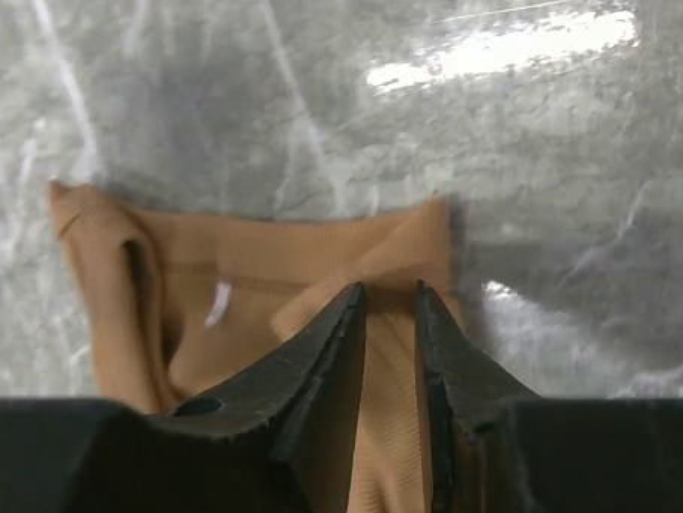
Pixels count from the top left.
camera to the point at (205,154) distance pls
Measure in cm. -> 20.5
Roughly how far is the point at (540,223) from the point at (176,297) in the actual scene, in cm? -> 14.4
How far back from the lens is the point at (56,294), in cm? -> 30.2
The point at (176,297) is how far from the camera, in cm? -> 23.0
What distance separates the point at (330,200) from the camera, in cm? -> 17.9
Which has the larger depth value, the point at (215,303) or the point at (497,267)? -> point at (215,303)
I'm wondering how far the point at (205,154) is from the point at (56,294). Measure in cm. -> 14.3
